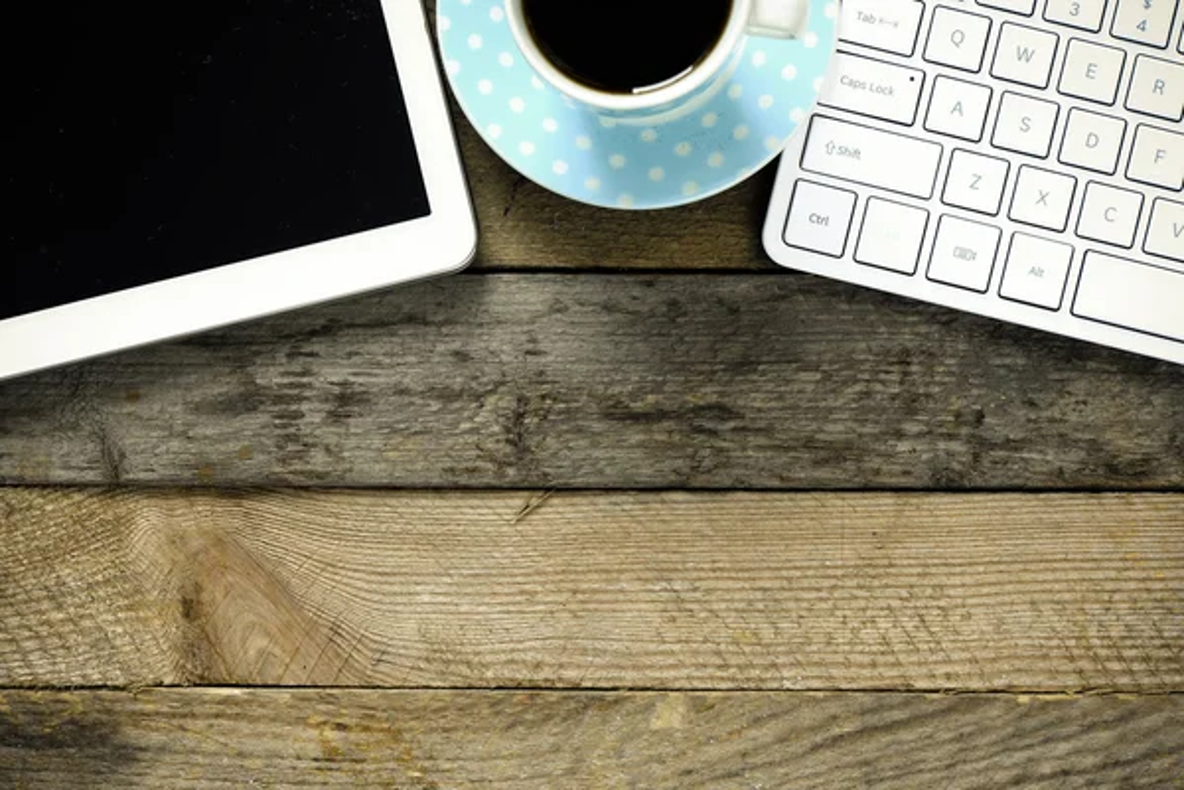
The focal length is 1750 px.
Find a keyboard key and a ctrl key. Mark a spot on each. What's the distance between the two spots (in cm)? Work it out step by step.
Keyboard key: pixel (871, 157), depth ≈ 47.3 cm
Ctrl key: pixel (819, 218), depth ≈ 47.8 cm
Offset across the image ≈ 2.1 cm
Depth offset = 47.8 - 47.3 = 0.5 cm
Straight-line distance = sqrt(offset across the image^2 + depth offset^2) = sqrt(2.1^2 + 0.5^2) = 2.2 cm
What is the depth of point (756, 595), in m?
0.51
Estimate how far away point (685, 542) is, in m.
0.51
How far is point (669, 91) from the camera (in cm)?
42.9
